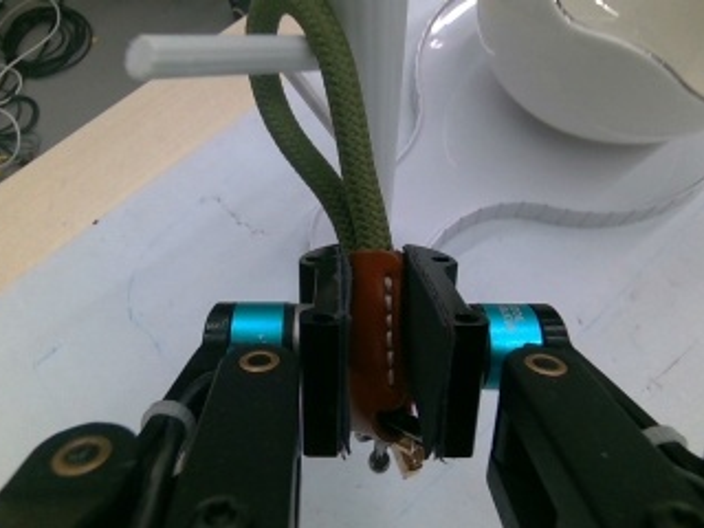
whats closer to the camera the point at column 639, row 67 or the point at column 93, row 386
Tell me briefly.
Closer: the point at column 639, row 67
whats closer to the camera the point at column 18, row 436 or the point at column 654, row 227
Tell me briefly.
Closer: the point at column 18, row 436
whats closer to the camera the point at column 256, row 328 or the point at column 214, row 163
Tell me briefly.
Closer: the point at column 256, row 328
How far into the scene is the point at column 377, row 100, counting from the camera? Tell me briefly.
Somewhere near 4.0 in.
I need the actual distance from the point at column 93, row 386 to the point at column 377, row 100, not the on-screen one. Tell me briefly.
My estimate is 7.6 in.
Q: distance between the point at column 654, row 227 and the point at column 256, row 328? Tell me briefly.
Approximately 9.0 in.
